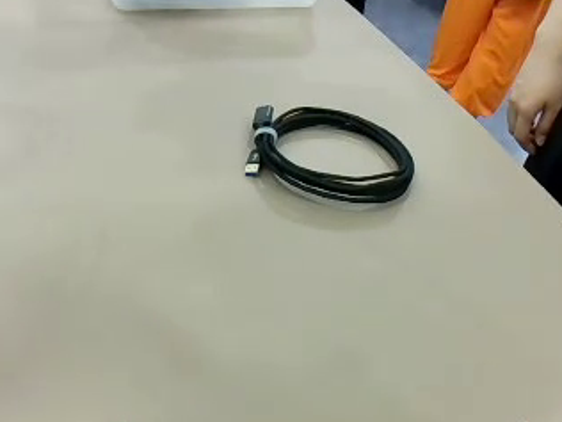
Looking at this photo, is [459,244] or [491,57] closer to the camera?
[459,244]

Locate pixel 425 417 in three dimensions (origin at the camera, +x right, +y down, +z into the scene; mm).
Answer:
(93, 131, 390)

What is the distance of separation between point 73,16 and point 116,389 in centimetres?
59.5

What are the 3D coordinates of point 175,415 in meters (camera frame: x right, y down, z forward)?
(-0.065, 0.123, 0.373)

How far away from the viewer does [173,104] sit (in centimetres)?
65.6

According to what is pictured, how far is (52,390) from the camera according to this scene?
0.375 m

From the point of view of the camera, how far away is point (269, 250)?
1.629ft

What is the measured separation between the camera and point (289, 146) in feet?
2.013

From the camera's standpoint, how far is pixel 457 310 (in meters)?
0.468

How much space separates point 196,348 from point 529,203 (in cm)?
35.9

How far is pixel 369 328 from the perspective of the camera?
0.446m

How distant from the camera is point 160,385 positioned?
1.274 ft

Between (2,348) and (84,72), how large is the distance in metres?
0.388

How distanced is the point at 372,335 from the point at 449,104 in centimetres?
38.2

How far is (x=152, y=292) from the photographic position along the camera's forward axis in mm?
449

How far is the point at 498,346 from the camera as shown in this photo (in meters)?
0.445

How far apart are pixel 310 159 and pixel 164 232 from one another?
6.63 inches

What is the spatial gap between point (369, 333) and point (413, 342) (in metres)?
0.032

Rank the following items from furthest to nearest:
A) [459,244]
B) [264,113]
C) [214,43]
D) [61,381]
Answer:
[214,43] → [264,113] → [459,244] → [61,381]

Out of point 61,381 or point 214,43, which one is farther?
point 214,43

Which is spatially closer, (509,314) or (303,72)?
(509,314)

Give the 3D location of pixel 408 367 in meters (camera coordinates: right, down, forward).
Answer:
(0.086, 0.105, 0.421)

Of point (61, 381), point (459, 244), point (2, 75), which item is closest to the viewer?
point (61, 381)
